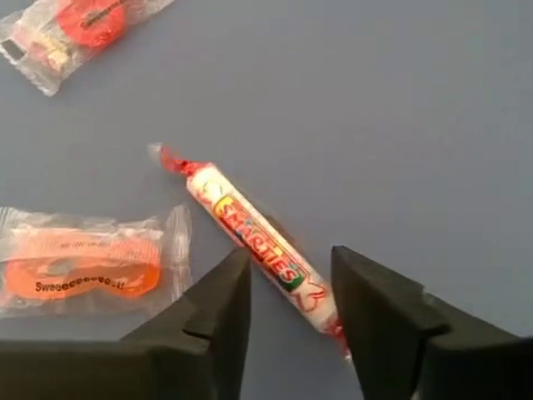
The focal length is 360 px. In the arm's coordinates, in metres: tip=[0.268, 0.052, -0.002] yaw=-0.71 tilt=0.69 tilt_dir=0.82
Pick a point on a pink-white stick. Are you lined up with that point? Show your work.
Pink-white stick: at (258, 250)
Going straight down, the gripper lands at: (287, 267)
Gap right in the picture ≈ -0.009 m
Gap up in the picture ≈ 0.006 m
Picture right, in the arm's axes = (cos(yaw), sin(yaw)) = (cos(-0.71), sin(-0.71)) = (0.758, -0.652)
Picture up, in the arm's axes = (-sin(yaw), cos(yaw)) = (0.652, 0.758)
Move = gap right · picture right + gap up · picture up = -0.009 · (0.758, -0.652) + 0.006 · (0.652, 0.758) = (-0.003, 0.010) m
Target = tip + move = (0.268, 0.052) + (-0.003, 0.010) = (0.265, 0.062) m
Length of the move = √((-0.003)² + 0.010²) = 0.010 m
Lined up (within 0.02 m)? 0.010 < 0.02, so yes
